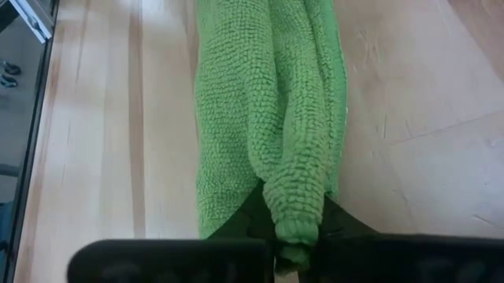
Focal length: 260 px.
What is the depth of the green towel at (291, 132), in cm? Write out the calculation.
Real size: about 6.6 cm
Edges: (199, 132), (343, 132)
Size in pixels = 343 - 199 = 144 px
Distance = focal length * real size / size in pixels = 260 * 6.6 / 144 = 11.9 cm
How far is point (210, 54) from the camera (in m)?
0.12
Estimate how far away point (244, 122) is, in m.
0.11
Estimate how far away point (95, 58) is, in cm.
20.6
